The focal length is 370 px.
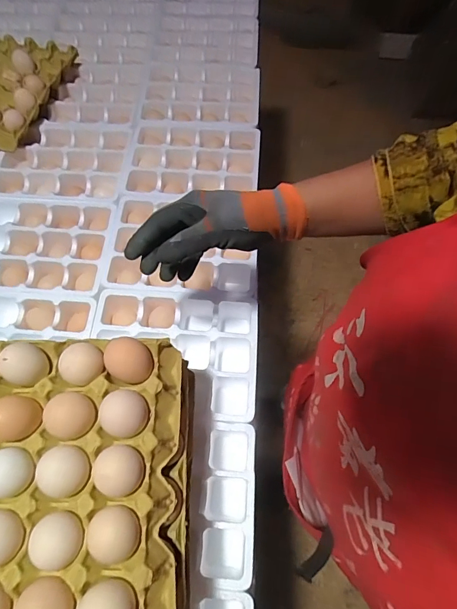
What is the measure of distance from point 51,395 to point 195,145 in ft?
1.900

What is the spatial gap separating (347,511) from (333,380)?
9.6cm

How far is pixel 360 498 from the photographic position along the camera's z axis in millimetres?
263

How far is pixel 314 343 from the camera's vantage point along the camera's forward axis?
1.489 metres

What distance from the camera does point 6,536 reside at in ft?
0.931

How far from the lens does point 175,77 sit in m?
0.837

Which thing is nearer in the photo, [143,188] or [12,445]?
[12,445]

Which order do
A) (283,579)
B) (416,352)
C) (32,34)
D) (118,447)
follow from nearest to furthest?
(416,352)
(118,447)
(32,34)
(283,579)

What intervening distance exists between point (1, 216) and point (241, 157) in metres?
0.453

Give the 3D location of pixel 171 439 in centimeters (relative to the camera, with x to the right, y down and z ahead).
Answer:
(-5.4, 12.6, 34.0)

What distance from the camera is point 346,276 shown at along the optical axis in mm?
1470

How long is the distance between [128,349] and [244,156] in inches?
20.27

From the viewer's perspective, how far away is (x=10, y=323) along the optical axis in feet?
1.794

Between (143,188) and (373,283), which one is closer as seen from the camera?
(373,283)

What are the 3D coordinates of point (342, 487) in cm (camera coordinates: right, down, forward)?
(8.8, 14.3, 28.7)

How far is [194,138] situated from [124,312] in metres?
0.396

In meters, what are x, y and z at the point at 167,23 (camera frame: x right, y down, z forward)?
(-0.158, -0.715, 0.959)

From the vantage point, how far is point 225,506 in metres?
0.497

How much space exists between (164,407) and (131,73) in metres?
0.810

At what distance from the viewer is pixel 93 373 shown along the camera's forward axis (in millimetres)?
335

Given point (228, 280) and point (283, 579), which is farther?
point (283, 579)

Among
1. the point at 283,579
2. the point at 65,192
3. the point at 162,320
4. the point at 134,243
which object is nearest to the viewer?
the point at 134,243

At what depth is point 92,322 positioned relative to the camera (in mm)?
551
